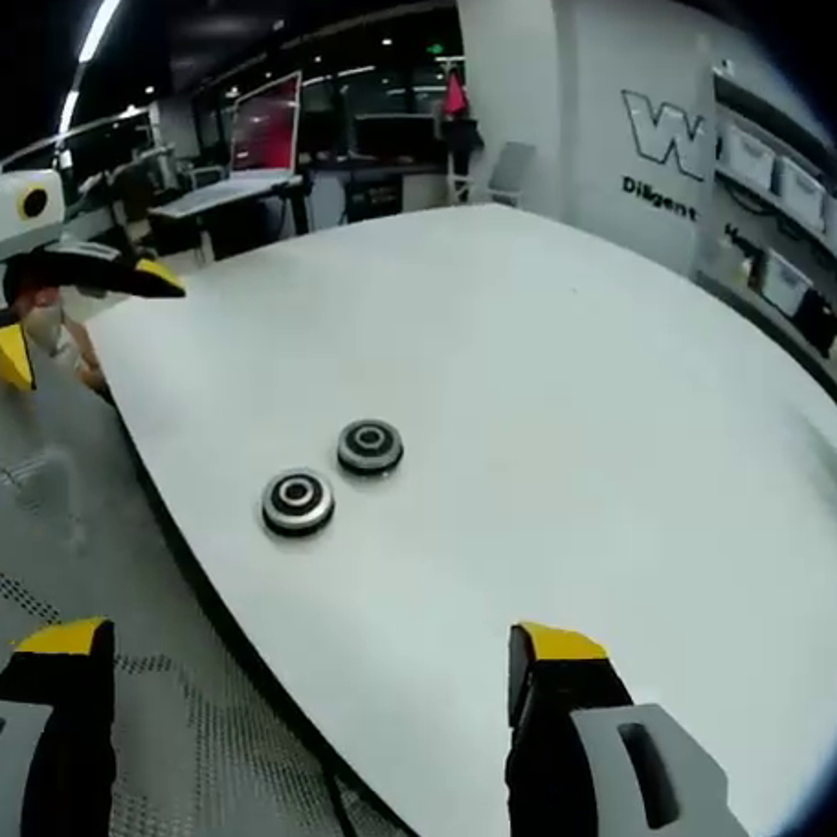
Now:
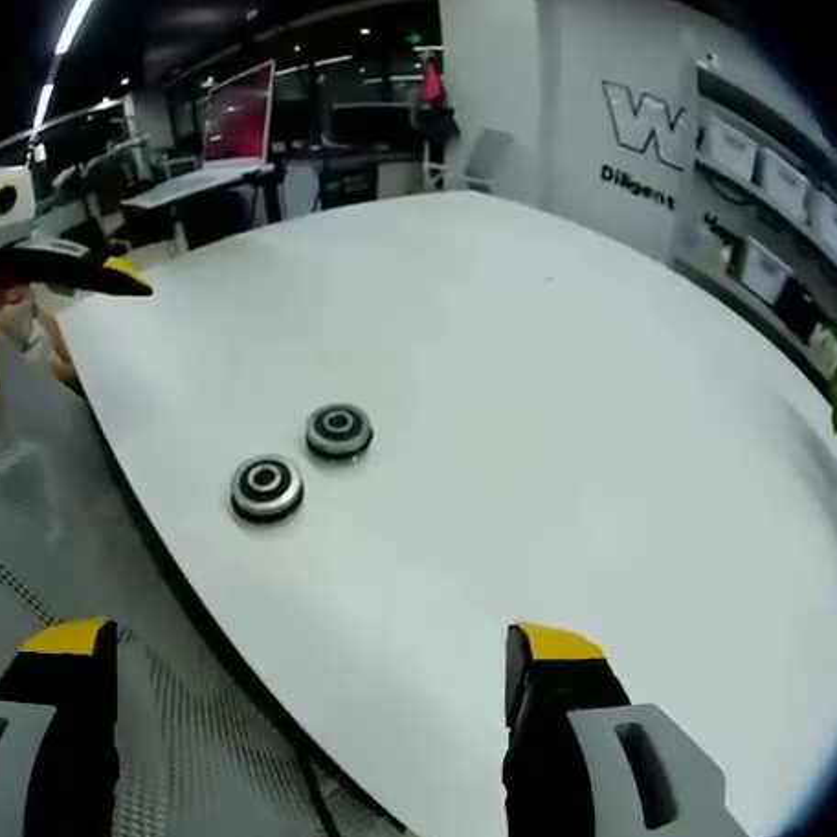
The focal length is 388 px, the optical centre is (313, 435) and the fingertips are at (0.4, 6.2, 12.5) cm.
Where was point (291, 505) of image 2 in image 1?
[322, 520]
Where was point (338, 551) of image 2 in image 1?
[367, 567]
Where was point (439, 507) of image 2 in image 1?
[467, 523]
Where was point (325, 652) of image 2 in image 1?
[351, 667]
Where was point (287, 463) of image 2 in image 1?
[318, 478]
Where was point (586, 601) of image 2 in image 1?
[603, 612]
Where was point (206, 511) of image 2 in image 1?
[237, 523]
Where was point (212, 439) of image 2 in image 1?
[242, 452]
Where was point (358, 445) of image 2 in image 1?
[389, 461]
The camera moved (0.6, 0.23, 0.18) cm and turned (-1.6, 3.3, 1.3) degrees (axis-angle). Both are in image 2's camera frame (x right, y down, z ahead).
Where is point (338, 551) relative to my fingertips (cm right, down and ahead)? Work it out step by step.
In image 1: (367, 567)
Lens distortion: small
Corrected for the turn = (367, 567) rotated by (1.6, -3.3, -1.3) degrees = (347, 553)
Shift in x = 347 - 338 = 9 px, too small to triangulate
Depth by eye ≈ 20.9 cm
Right of the camera ≈ 1.4 cm
Down from the camera ≈ 6.5 cm
Offset = (right, down, depth) - fingertips = (1.4, 6.5, 20.9) - (0.4, 6.2, 12.5) = (1.0, 0.3, 8.4) cm
Would closing now pinch that exact spot? no
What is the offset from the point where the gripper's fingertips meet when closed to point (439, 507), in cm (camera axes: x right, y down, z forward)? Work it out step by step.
In image 1: (467, 523)
Lens distortion: small
Corrected for the turn = (467, 523) rotated by (1.6, -3.3, -1.3) degrees = (443, 507)
Shift in x = 443 - 439 = 4 px, too small to triangulate
Depth by eye ≈ 22.4 cm
Right of the camera ≈ 7.7 cm
Down from the camera ≈ 4.4 cm
Offset = (right, down, depth) - fingertips = (7.7, 4.4, 22.4) - (0.4, 6.2, 12.5) = (7.3, -1.8, 9.9) cm
Would closing now pinch that exact spot? no
